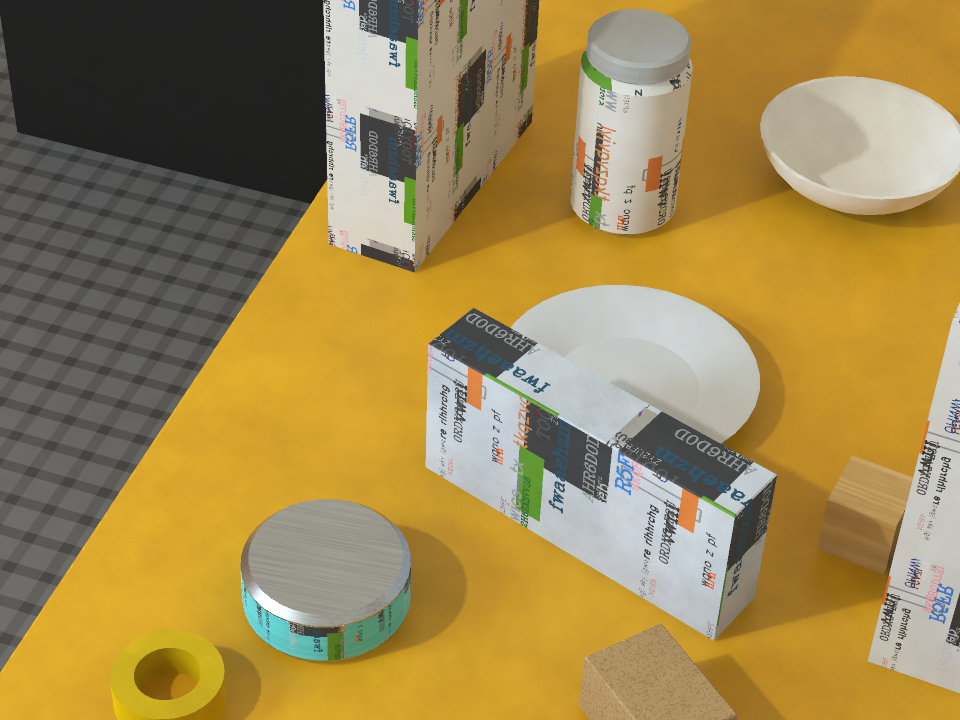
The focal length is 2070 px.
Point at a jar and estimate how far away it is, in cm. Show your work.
Pixel: (631, 121)
Endpoints: (616, 234), (643, 9)
Apparent span = √((643 − 616)² + (234 − 9)²) = 227 px
Actual span ≈ 13.8 cm
Distance = focal length × actual span / apparent span = 2070 × 13.8 / 227 = 125.8 cm
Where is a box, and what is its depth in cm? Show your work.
Pixel: (597, 471)
Endpoints: (428, 367), (759, 566)
Apparent span = √((759 − 428)² + (566 − 367)²) = 386 px
Actual span ≈ 19.8 cm
Distance = focal length × actual span / apparent span = 2070 × 19.8 / 386 = 106.2 cm
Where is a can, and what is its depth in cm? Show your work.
Pixel: (326, 580)
Endpoints: (241, 580), (410, 580)
Apparent span = 410 − 241 = 169 px
Actual span ≈ 8.3 cm
Distance = focal length × actual span / apparent span = 2070 × 8.3 / 169 = 101.7 cm
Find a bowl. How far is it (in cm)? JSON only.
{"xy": [861, 144], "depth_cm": 135.2}
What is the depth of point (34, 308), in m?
2.391
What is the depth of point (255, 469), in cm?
112.1
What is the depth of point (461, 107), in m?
1.231
